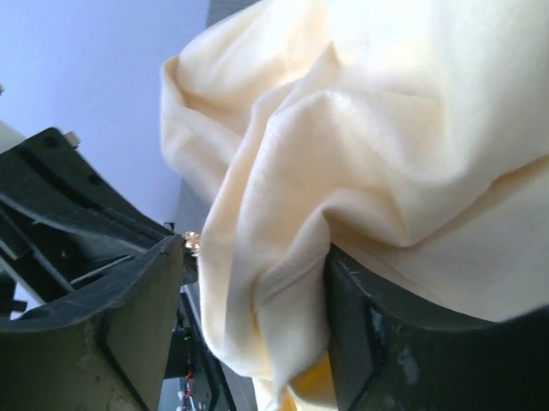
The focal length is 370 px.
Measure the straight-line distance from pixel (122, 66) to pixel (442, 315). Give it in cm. 64.7 centimeters
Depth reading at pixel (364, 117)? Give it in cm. 13.0 centimeters
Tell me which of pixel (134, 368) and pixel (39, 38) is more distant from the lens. Pixel (39, 38)
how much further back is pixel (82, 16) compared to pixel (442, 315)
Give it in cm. 47.3 centimeters
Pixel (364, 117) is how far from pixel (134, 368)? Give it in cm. 10.5 centimeters
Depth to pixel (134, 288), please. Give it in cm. 9.0 centimeters
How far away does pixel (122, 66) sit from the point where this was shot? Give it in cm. 59.7 centimeters
